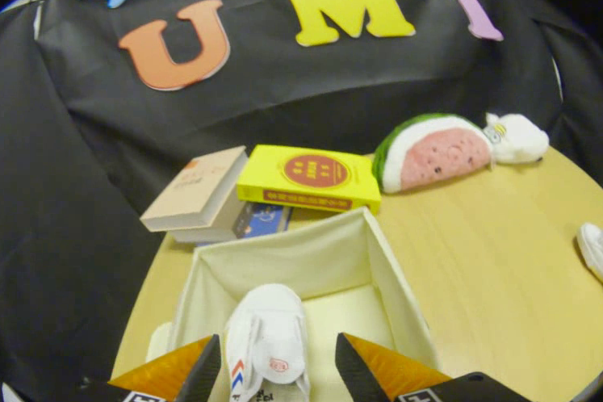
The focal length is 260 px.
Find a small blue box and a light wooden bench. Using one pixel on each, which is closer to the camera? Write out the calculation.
Small blue box: pixel (261, 219), depth: about 47.2 cm
Light wooden bench: pixel (485, 269), depth: about 29.9 cm
Compare the depths: 29.9 < 47.2
Answer: light wooden bench
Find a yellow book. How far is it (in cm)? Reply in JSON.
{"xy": [311, 176], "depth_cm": 47.0}
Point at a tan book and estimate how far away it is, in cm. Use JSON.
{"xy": [194, 188], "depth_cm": 49.8}
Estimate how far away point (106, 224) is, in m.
0.68
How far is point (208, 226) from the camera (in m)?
0.43
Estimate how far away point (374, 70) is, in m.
0.55
